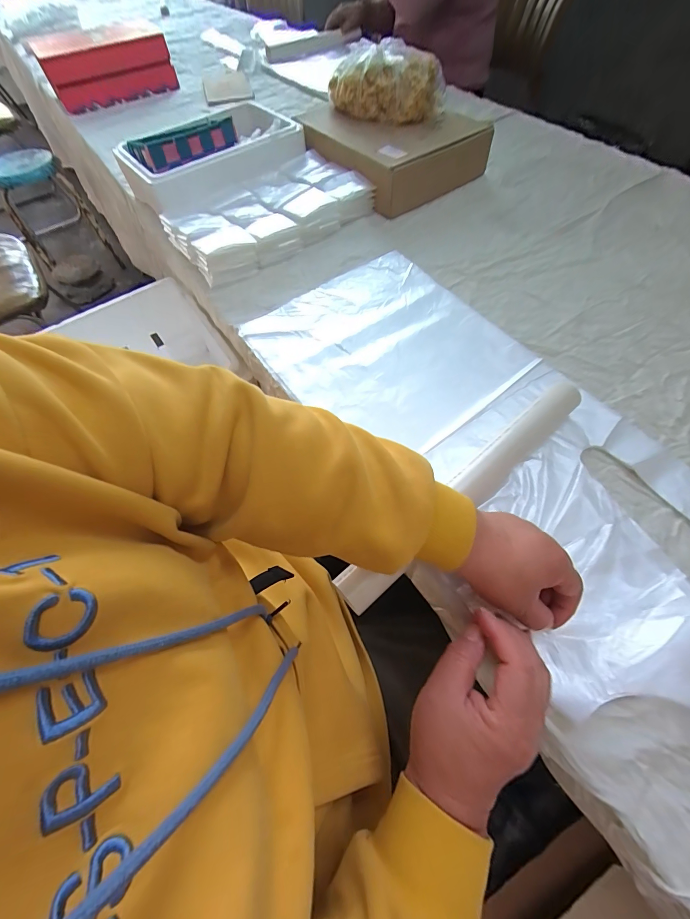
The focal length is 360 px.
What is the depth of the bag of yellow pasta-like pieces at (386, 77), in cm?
68.9
